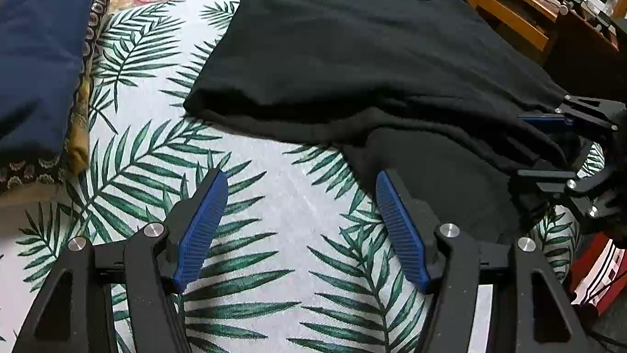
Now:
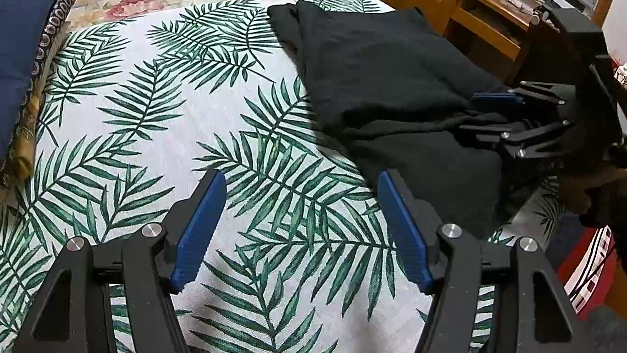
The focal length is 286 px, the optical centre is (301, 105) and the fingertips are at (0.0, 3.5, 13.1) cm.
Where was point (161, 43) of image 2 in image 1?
[219, 24]
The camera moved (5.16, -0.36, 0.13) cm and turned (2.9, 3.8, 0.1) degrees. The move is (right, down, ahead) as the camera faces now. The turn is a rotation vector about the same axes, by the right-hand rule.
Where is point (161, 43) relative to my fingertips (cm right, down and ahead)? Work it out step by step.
Same point in image 1: (219, 24)
Lens distortion: too large to triangulate
Depth ~ 30.0 cm
Right of the camera ~ -16.4 cm
Down from the camera ~ -7.2 cm
Offset = (right, down, depth) - fingertips = (-16.4, -7.2, 30.0) - (0.0, 3.5, 13.1) = (-16.4, -10.7, 16.9) cm
Between the fingers? no
